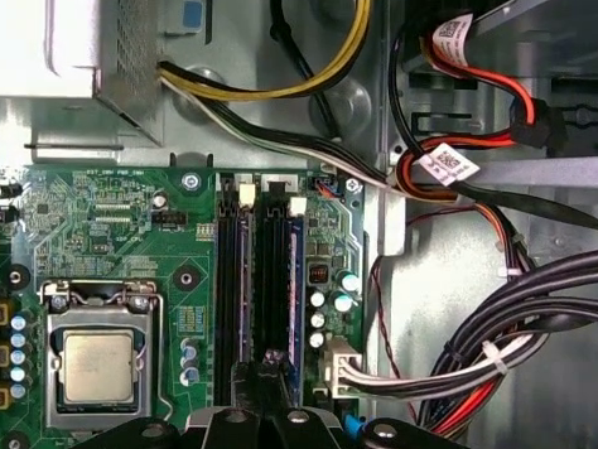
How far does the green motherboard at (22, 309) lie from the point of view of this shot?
From the lens, the green motherboard at (22, 309) is about 22 centimeters away.

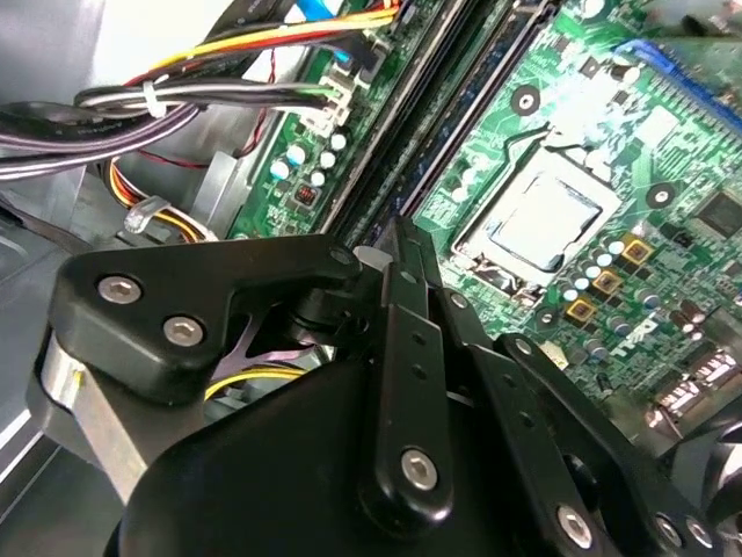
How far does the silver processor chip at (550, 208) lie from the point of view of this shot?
From the lens, the silver processor chip at (550, 208) is about 20 centimeters away.

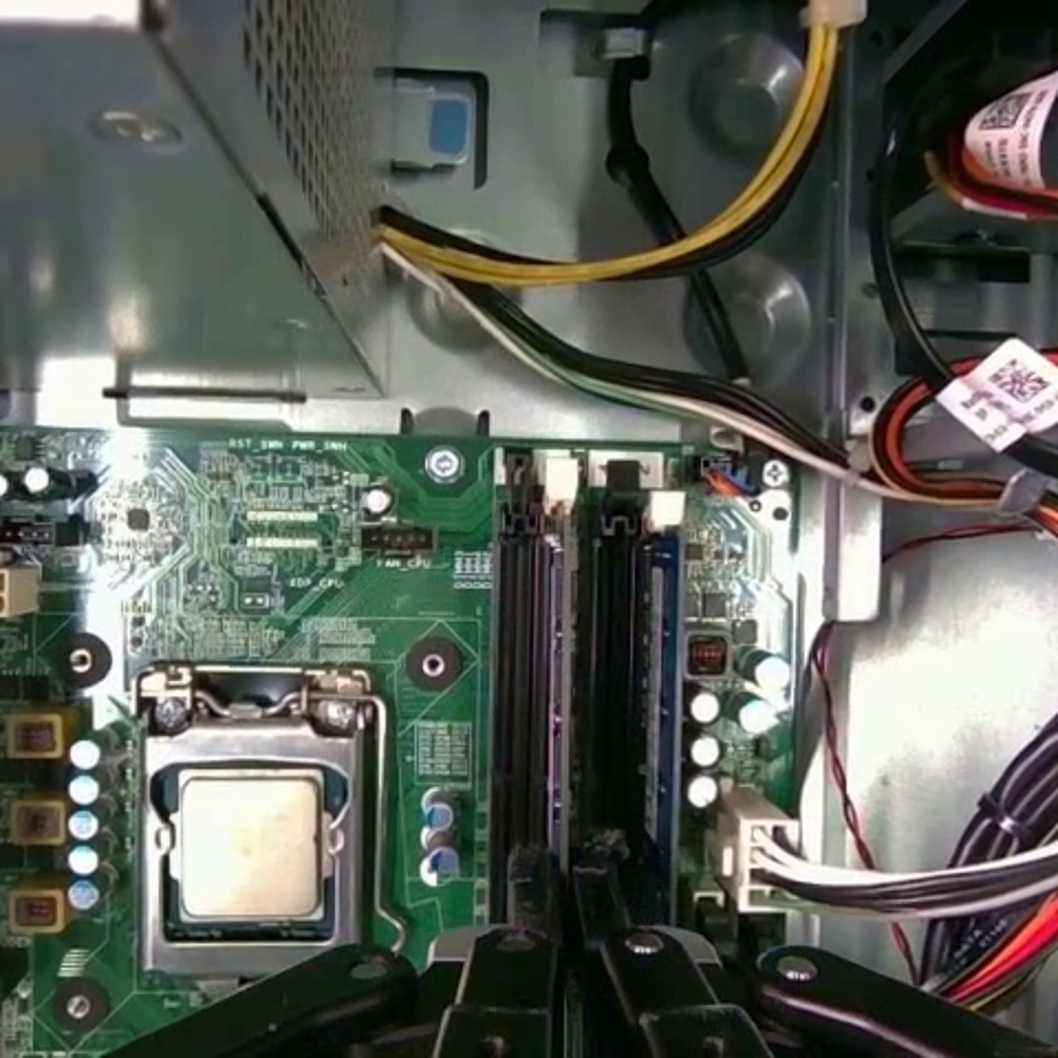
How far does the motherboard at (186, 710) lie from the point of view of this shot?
From the lens, the motherboard at (186, 710) is about 18 centimeters away.

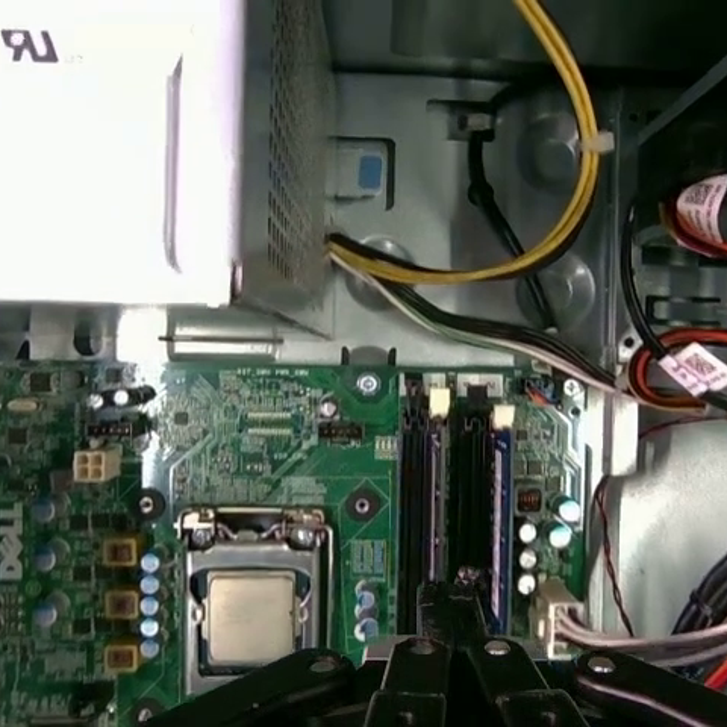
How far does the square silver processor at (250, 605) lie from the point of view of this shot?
From the lens, the square silver processor at (250, 605) is about 21 centimeters away.

